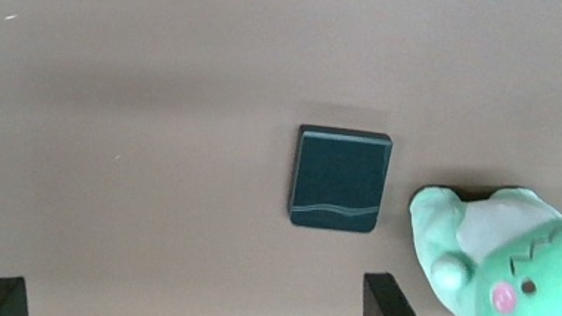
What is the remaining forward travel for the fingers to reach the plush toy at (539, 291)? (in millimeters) ~144mm
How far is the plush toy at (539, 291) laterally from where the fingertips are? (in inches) 7in right
